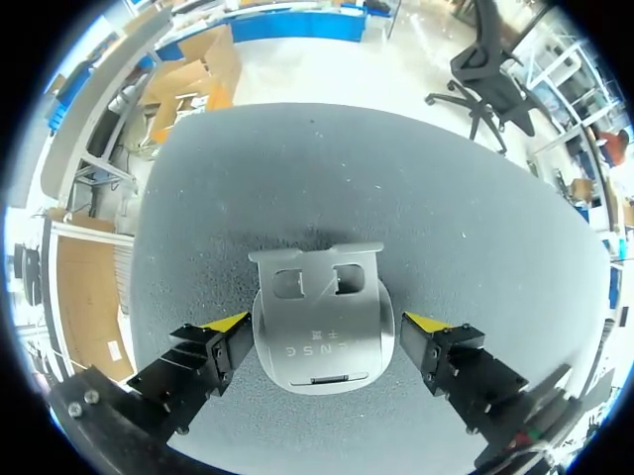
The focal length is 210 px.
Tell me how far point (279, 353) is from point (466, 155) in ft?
0.638

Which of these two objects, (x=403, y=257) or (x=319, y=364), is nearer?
(x=319, y=364)

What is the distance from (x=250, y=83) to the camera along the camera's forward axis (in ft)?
3.138

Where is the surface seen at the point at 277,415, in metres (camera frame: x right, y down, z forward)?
(-0.035, 0.122, 0.109)

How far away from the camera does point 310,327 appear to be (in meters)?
0.097

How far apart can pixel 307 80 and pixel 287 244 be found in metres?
1.312

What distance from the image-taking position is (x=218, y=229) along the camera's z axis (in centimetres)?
11.9

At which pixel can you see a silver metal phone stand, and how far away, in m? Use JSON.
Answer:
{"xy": [319, 321], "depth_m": 0.097}

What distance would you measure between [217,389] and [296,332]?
0.159 feet

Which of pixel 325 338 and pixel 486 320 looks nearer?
pixel 325 338

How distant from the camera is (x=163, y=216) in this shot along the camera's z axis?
0.388 ft

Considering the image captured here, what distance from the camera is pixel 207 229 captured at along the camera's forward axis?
11.9 centimetres

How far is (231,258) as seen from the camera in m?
0.118

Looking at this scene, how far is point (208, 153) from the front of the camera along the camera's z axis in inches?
4.91

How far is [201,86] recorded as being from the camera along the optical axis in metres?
0.696

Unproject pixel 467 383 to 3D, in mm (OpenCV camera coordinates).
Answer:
(45, 44, 44)

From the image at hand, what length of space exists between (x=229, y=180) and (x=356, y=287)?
0.341 feet
